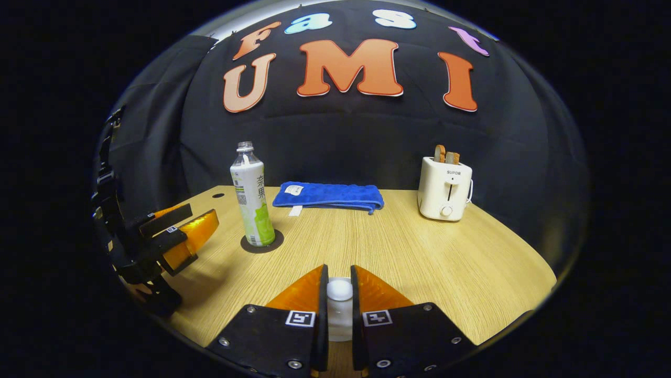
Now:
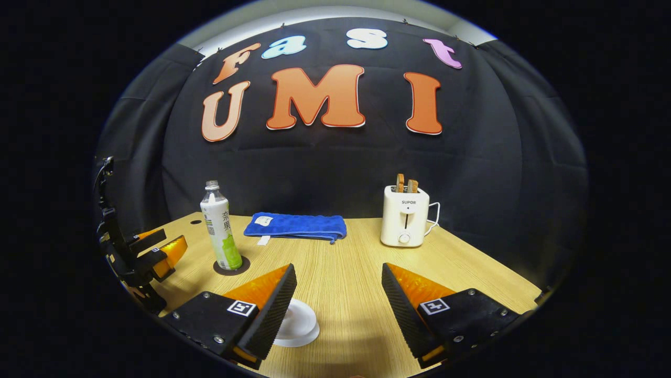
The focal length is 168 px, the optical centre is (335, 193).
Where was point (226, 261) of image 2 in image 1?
[257, 235]
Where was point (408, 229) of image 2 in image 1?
[450, 201]
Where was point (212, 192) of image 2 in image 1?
[244, 154]
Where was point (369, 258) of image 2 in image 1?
[412, 231]
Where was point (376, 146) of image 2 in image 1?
[414, 117]
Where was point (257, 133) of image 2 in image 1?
[286, 101]
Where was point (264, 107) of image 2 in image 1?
[294, 76]
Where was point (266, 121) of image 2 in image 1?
[297, 88]
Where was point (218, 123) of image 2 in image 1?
[242, 94]
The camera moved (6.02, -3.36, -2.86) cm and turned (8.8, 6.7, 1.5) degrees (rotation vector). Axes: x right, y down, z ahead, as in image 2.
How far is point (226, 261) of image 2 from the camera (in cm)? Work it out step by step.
Same point in image 1: (257, 235)
Lens distortion: too large to triangulate
Depth: about 29.6 cm
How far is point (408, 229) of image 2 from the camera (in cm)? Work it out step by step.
Same point in image 1: (450, 201)
Lens distortion: too large to triangulate
Depth: about 42.8 cm
